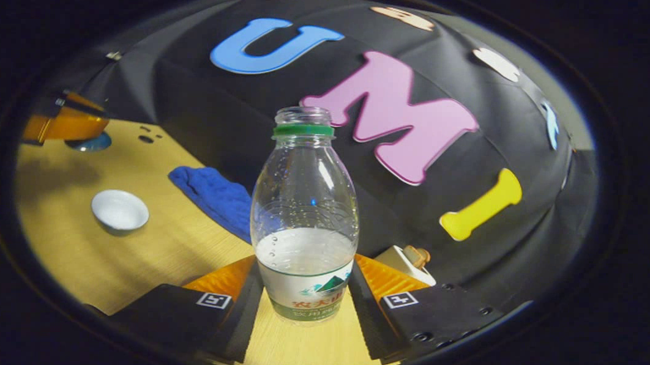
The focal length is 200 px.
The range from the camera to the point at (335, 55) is 500 millimetres.
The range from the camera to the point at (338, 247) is 104 millimetres.
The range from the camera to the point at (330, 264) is 102 millimetres.
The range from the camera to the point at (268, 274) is 104 millimetres.
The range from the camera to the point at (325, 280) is 102 millimetres.
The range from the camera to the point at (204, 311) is 54 millimetres.
